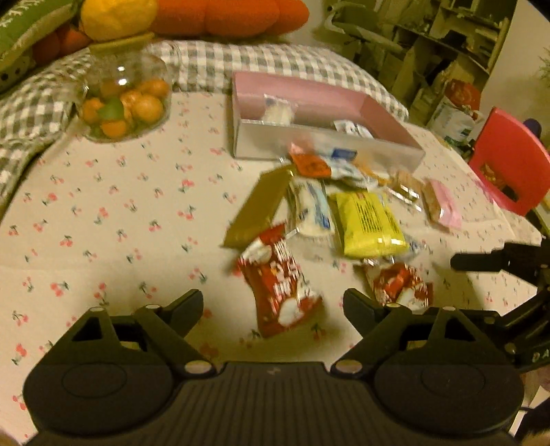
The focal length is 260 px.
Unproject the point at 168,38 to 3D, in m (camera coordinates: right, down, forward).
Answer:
(-0.197, -0.368, 0.350)

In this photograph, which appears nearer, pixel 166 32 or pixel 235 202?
pixel 235 202

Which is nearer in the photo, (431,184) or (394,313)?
(394,313)

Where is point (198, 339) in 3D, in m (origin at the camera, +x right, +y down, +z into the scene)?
(-0.047, 0.068, 0.148)

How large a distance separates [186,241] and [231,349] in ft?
0.30

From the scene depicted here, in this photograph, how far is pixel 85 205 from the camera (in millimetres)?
191

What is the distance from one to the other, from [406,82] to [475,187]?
206.8cm

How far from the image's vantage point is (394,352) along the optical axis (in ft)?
0.20

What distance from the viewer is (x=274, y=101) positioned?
12.72 inches

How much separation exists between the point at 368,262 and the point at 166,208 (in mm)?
177

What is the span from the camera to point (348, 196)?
0.23 m

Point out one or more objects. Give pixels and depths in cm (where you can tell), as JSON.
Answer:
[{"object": "red packet", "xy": [282, 285], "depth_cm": 16.0}, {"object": "cherry-print tablecloth", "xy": [120, 213], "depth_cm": 19.5}, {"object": "red chair", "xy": [509, 161]}, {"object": "pink open box", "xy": [327, 142], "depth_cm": 26.4}, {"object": "gold bar", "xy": [258, 206], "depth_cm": 20.7}]

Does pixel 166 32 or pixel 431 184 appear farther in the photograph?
pixel 166 32

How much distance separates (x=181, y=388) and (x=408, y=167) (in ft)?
1.16

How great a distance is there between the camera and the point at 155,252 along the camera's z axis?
0.593 feet

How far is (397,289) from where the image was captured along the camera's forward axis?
16.9cm

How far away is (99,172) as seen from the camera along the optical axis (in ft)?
0.72

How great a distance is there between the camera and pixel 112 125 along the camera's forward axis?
0.771ft
